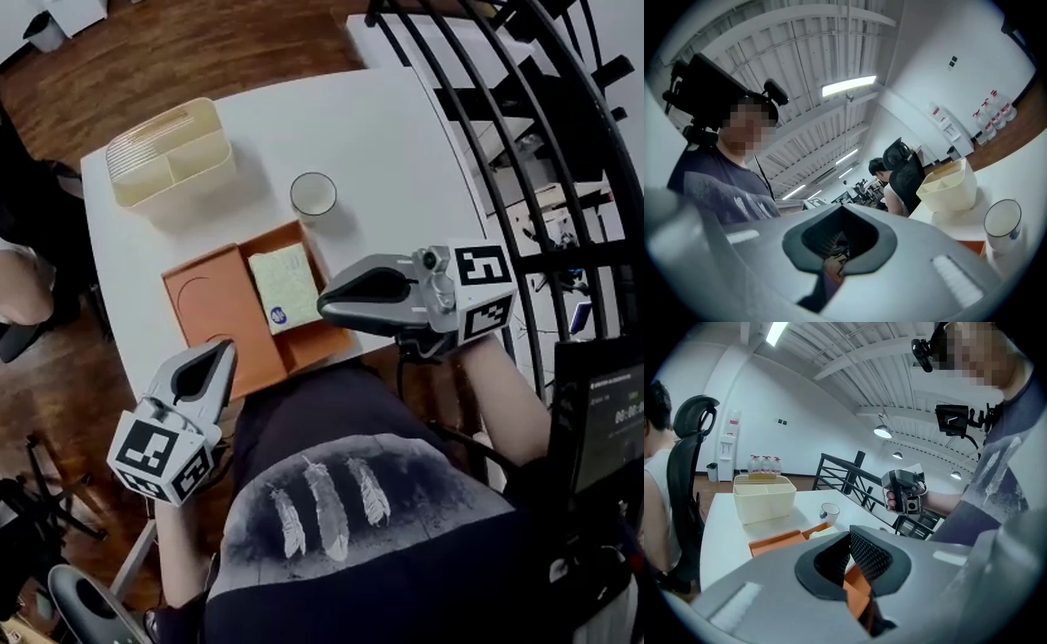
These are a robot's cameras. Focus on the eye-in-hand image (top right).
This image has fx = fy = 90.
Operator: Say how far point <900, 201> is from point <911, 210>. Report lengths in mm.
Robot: 118 mm.
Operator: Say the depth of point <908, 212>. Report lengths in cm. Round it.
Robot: 64 cm.
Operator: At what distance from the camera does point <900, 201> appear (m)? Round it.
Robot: 0.69 m.
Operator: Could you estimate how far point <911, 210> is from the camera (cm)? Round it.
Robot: 63 cm.
